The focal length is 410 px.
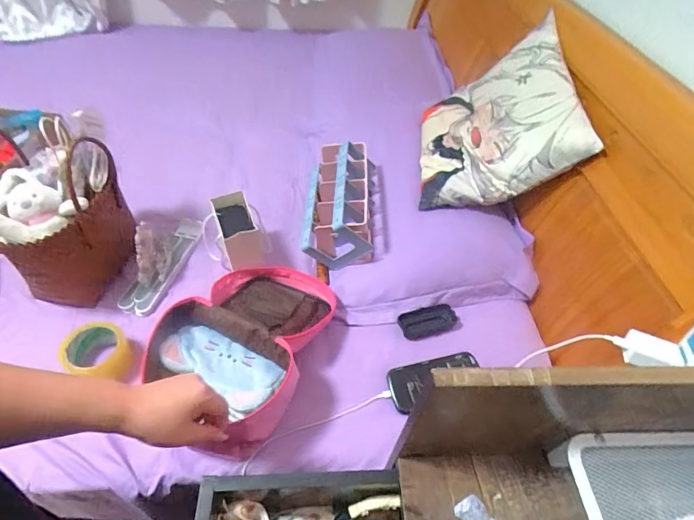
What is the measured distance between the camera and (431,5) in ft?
4.63

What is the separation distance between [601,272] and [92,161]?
3.040 ft

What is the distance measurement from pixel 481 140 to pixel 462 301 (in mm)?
343

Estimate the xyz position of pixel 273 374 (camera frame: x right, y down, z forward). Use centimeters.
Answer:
(-12.1, 18.7, 66.9)

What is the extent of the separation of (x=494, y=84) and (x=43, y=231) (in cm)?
89.1

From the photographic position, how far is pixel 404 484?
0.44 metres

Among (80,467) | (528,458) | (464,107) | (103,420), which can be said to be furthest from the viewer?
(464,107)

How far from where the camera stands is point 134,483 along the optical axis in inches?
24.31

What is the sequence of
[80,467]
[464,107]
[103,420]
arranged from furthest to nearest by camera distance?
[464,107], [80,467], [103,420]

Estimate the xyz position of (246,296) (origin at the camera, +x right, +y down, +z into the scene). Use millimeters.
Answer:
(-209, 75, 850)

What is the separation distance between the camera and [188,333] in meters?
0.71

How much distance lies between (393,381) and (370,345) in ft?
0.28

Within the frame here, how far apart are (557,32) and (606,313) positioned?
529mm

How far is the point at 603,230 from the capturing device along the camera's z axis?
0.69 m

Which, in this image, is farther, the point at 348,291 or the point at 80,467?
the point at 348,291

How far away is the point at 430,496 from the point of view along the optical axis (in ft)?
1.42

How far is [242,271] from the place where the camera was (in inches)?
33.96

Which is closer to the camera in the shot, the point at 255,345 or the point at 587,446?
the point at 587,446

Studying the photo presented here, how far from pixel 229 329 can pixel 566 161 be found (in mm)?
661

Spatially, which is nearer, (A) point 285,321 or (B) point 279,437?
(B) point 279,437

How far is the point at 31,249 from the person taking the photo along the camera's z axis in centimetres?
67.6

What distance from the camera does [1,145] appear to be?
2.944ft

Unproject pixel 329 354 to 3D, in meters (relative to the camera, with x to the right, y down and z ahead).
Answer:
(-0.033, 0.180, 0.781)
